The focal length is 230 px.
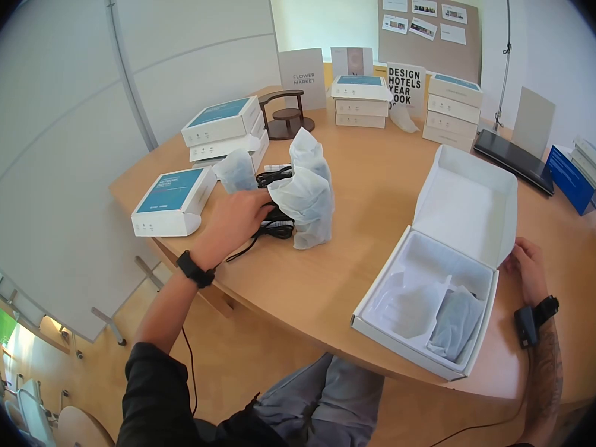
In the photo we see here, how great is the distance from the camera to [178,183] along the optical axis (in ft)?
1.64

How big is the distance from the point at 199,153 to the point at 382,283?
1.683ft

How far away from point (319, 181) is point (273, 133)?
0.53m

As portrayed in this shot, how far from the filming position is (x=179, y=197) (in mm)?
458

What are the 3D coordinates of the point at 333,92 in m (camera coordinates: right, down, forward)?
(0.111, -0.400, 0.612)

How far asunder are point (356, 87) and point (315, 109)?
11.78 inches

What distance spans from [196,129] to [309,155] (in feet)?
1.02

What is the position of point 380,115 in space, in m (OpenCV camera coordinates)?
(0.268, -0.346, 0.640)

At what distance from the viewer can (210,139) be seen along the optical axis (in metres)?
0.51

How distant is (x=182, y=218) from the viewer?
0.42 meters

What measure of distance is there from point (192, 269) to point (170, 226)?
203 mm

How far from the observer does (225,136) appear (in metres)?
0.50

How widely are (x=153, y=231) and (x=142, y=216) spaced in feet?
0.15

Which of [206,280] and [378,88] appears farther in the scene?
[378,88]

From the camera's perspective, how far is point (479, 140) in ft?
1.92

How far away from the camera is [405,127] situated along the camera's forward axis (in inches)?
25.50

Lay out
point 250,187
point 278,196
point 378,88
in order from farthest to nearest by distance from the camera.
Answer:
point 378,88 → point 250,187 → point 278,196

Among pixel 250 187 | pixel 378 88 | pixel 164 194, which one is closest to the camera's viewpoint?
pixel 250 187

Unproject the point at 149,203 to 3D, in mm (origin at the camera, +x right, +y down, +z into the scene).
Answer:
(-361, -48, 470)

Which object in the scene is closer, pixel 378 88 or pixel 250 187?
pixel 250 187

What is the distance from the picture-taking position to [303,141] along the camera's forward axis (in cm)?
40.0

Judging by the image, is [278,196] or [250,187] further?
[250,187]

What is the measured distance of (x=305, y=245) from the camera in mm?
378
